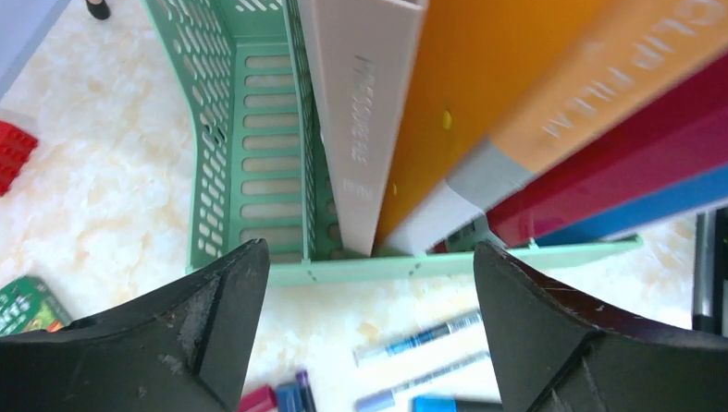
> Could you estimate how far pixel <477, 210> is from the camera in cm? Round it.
18 cm.
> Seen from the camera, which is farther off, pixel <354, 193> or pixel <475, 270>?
Pixel <354, 193>, I'd say.
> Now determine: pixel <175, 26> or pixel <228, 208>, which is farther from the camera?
I think pixel <228, 208>.
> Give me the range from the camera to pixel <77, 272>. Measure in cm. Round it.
Roughly 36 cm from the viewpoint.
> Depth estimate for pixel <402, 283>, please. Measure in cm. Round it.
Approximately 36 cm.
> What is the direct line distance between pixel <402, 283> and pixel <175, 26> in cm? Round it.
approx 27 cm
